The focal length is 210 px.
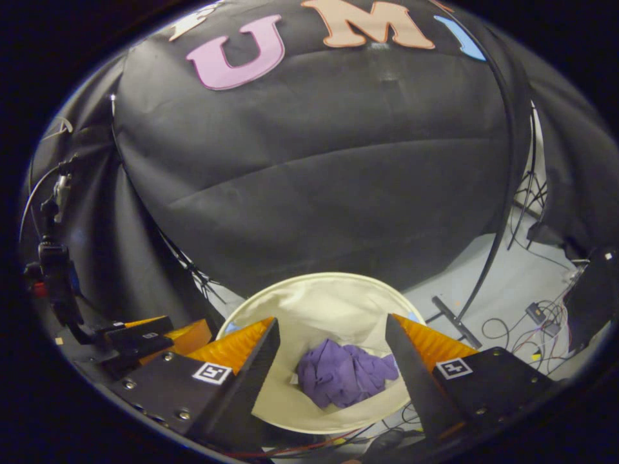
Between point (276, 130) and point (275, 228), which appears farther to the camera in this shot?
point (275, 228)

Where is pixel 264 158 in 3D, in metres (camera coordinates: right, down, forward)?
(-0.127, -0.226, 0.521)

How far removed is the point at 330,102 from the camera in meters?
0.436

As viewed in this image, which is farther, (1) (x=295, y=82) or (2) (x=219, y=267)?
(2) (x=219, y=267)

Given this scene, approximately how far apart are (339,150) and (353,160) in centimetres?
4.8

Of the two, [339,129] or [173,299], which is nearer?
[339,129]

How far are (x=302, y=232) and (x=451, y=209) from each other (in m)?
0.549

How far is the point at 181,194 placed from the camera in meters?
0.542

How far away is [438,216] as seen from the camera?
2.109 feet

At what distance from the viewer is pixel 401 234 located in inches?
26.59

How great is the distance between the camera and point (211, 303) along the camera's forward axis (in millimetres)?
729

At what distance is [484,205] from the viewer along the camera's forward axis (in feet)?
2.029

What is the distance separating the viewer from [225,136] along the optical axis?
483 millimetres

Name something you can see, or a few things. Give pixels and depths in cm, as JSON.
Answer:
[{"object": "pale floor", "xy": [496, 283], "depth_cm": 75.9}]

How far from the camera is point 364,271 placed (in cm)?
77.1

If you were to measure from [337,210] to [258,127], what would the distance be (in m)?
0.354

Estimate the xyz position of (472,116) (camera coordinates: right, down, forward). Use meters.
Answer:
(0.477, -0.409, 0.380)

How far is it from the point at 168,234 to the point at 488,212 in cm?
128.1
